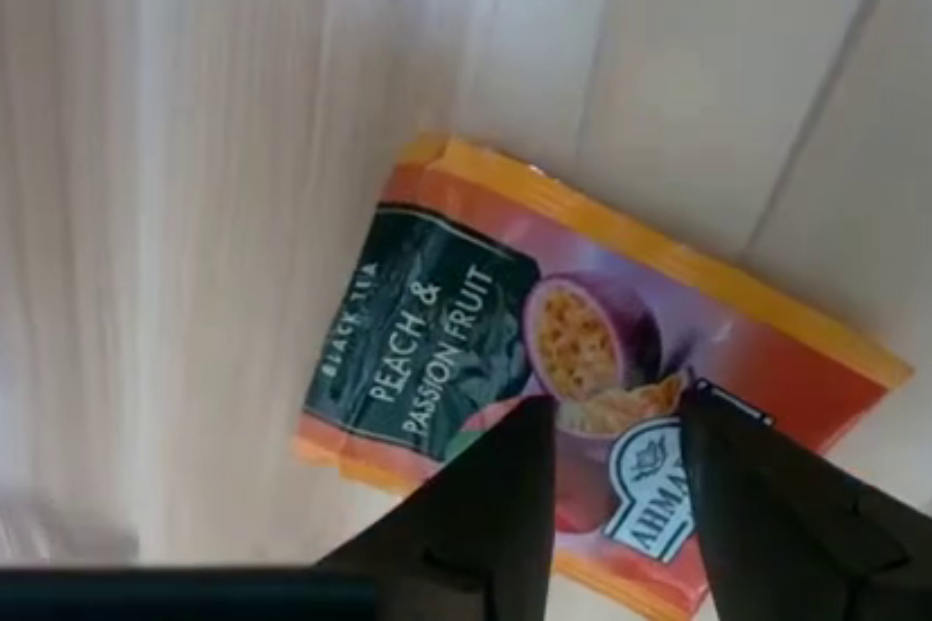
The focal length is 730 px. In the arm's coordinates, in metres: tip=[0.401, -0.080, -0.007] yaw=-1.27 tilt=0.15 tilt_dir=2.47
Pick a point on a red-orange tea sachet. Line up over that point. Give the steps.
Red-orange tea sachet: at (578, 398)
Spot straight below the gripper: (626, 430)
Offset right in the image ≈ -0.007 m
Offset up in the image ≈ 0.009 m
Image right, in the arm's axes = (cos(yaw), sin(yaw)) = (cos(-1.27), sin(-1.27)) = (0.296, -0.955)
Image up, in the arm's axes = (-sin(yaw), cos(yaw)) = (0.955, 0.296)
Move = offset right * image right + offset up * image up = -0.007 * (0.296, -0.955) + 0.009 * (0.955, 0.296) = (0.007, 0.009) m
New position = tip + move = (0.401, -0.080) + (0.007, 0.009) = (0.408, -0.071) m
Distance to move = sqrt(0.007^2 + 0.009^2) = 0.011 m
Lined up before moving (within 0.02 m)? 0.011 < 0.02, so yes
